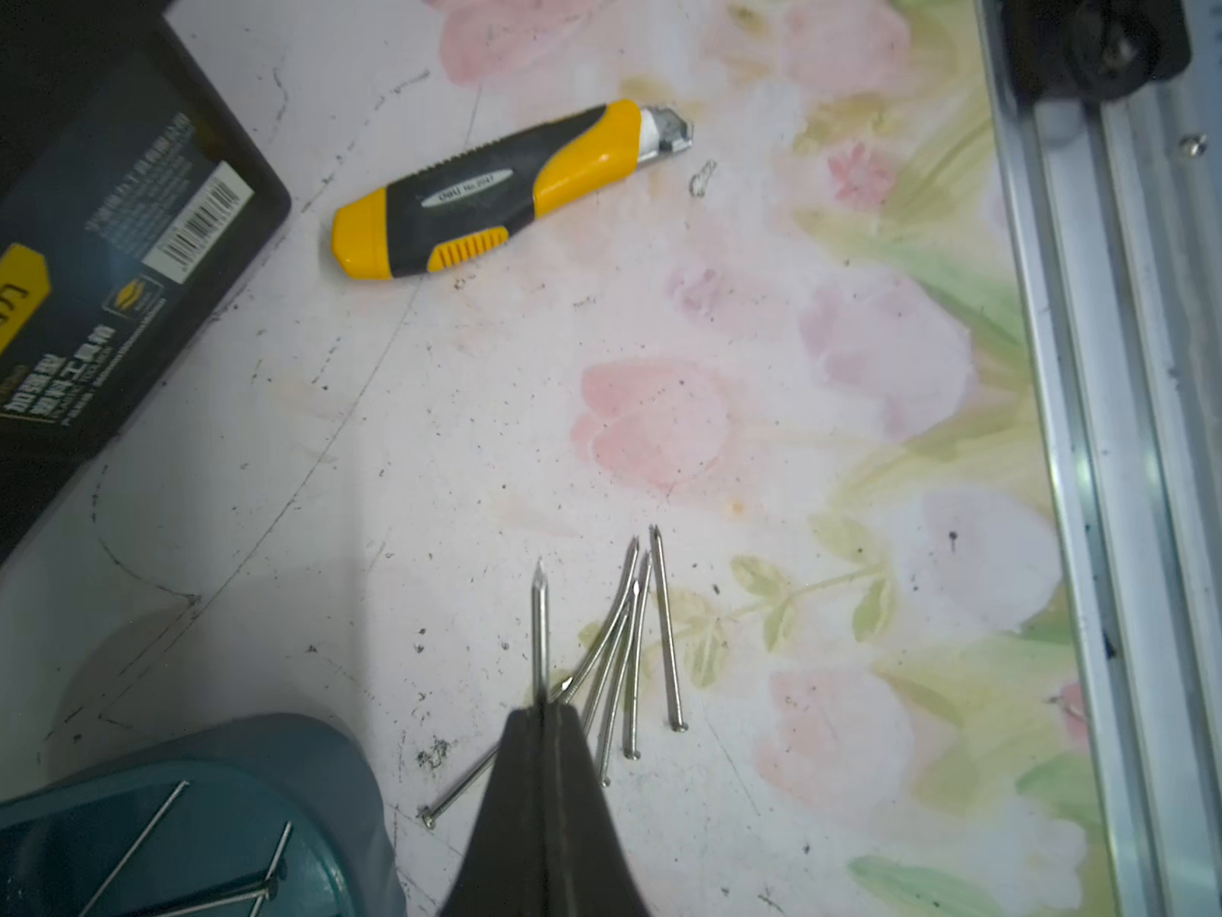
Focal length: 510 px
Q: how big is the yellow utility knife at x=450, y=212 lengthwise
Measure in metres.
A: approximately 0.16 m
